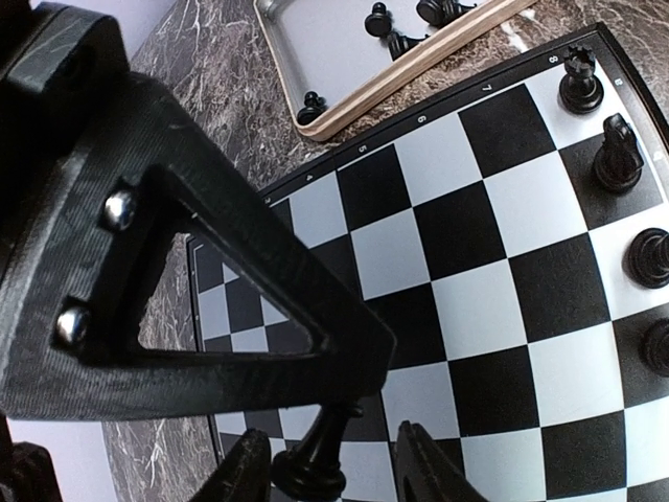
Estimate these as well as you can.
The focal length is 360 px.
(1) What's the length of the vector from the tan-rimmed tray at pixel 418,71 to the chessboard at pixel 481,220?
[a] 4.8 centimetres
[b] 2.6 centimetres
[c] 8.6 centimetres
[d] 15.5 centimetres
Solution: c
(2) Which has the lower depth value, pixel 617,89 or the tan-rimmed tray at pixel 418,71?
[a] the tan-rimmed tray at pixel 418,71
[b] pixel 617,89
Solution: b
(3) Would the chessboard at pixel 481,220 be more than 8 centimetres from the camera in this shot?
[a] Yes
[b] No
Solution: a
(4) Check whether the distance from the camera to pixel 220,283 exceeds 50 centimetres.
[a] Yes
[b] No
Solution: b
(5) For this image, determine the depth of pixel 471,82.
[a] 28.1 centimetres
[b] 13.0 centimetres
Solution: b
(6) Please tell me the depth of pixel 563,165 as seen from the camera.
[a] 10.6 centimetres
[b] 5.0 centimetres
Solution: a
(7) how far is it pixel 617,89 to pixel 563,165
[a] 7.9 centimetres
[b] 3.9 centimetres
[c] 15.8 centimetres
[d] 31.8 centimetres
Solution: b
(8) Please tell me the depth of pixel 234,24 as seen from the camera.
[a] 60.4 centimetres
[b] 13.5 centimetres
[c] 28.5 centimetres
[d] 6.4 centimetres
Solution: c
